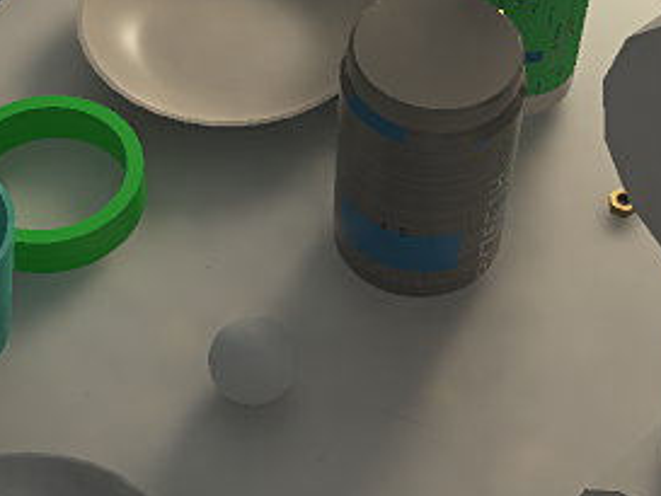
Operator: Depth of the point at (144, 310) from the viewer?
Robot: 0.802 m.
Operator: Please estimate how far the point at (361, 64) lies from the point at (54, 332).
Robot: 0.199 m.
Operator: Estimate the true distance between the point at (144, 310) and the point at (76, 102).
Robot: 0.117 m.
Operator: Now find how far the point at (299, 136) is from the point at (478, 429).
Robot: 0.191 m.
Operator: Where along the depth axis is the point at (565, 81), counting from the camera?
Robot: 0.873 m.
